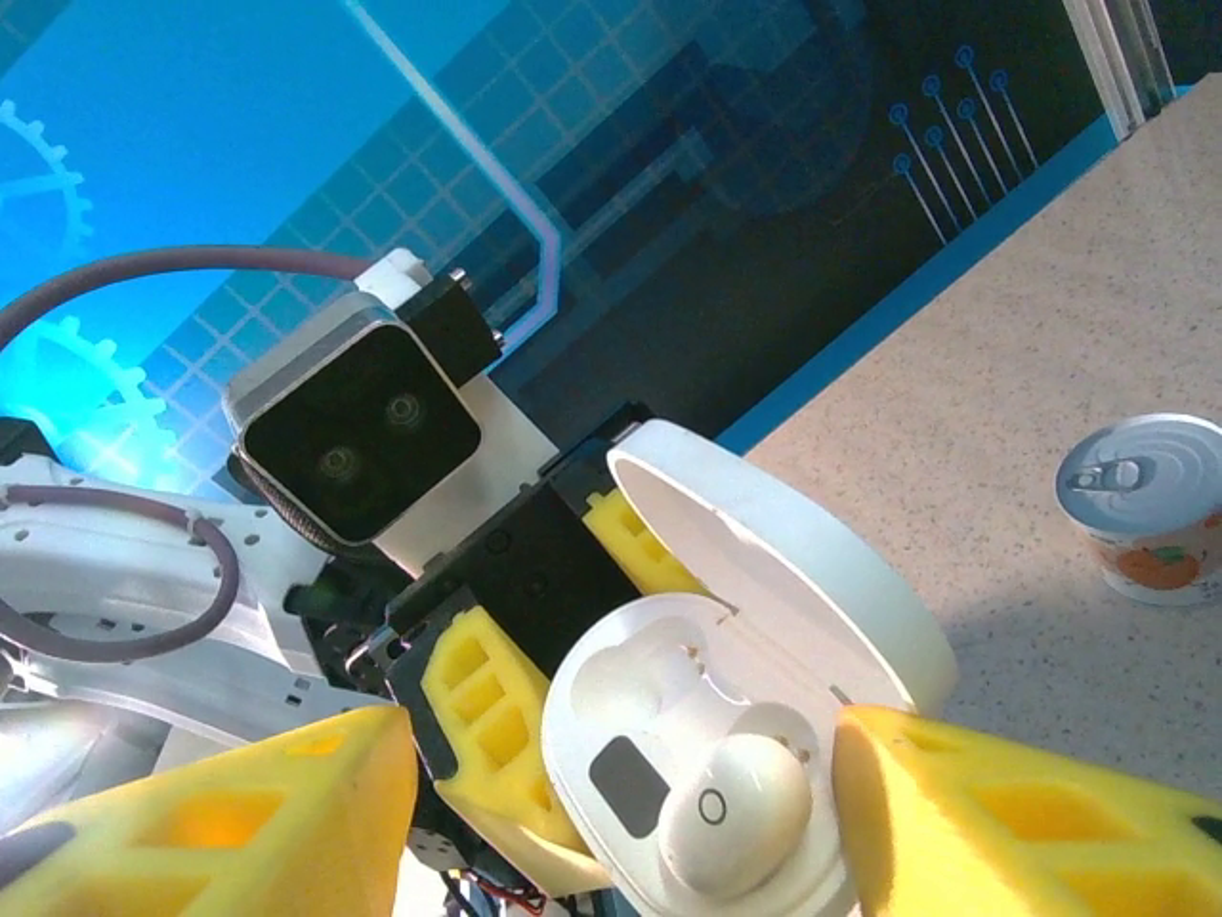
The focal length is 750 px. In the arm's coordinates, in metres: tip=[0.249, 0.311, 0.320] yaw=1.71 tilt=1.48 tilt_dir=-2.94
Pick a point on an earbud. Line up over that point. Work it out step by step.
Earbud: at (734, 810)
Going straight down, the gripper lands at: (681, 792)
Gap right in the picture ≈ 0.006 m
Gap up in the picture ≈ -0.005 m
Picture right, in the arm's axes = (cos(yaw), sin(yaw)) = (cos(1.71), sin(1.71)) = (-0.139, 0.990)
Picture up, in the arm's axes = (-sin(yaw), cos(yaw)) = (-0.990, -0.139)
Move = gap right × picture right + gap up × picture up = 0.006 × (-0.139, 0.990) + (-0.005) × (-0.990, -0.139) = (0.004, 0.007) m
New position = tip + move = (0.249, 0.311) + (0.004, 0.007) = (0.253, 0.318) m
Distance to move = √(0.004² + 0.007²) = 0.008 m
Lined up before the move (within 0.02 m)? 0.008 < 0.02, so yes
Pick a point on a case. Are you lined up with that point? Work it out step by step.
Case: at (642, 719)
Going straight down, the gripper lands at: (681, 792)
Gap right in the picture ≈ -0.007 m
Gap up in the picture ≈ 0.017 m
Picture right, in the arm's axes = (cos(yaw), sin(yaw)) = (cos(1.71), sin(1.71)) = (-0.139, 0.990)
Picture up, in the arm's axes = (-sin(yaw), cos(yaw)) = (-0.990, -0.139)
Move = gap right × picture right + gap up × picture up = -0.007 × (-0.139, 0.990) + 0.017 × (-0.990, -0.139) = (-0.016, -0.009) m
New position = tip + move = (0.249, 0.311) + (-0.016, -0.009) = (0.233, 0.302) m
Distance to move = √((-0.016)² + (-0.009)²) = 0.018 m
Lined up (within 0.02 m)? 0.018 < 0.02, so yes
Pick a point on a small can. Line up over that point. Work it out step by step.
Small can: at (1142, 503)
Going straight down, the gripper lands at: (681, 792)
Gap right in the picture ≈ 0.122 m
Gap up in the picture ≈ 0.221 m
Picture right, in the arm's axes = (cos(yaw), sin(yaw)) = (cos(1.71), sin(1.71)) = (-0.139, 0.990)
Picture up, in the arm's axes = (-sin(yaw), cos(yaw)) = (-0.990, -0.139)
Move = gap right × picture right + gap up × picture up = 0.122 × (-0.139, 0.990) + 0.221 × (-0.990, -0.139) = (-0.236, 0.090) m
New position = tip + move = (0.249, 0.311) + (-0.236, 0.090) = (0.013, 0.401) m
Distance to move = √((-0.236)² + 0.090²) = 0.253 m
Lined up before the move (within 0.02 m)? 0.253 ≥ 0.02, so no
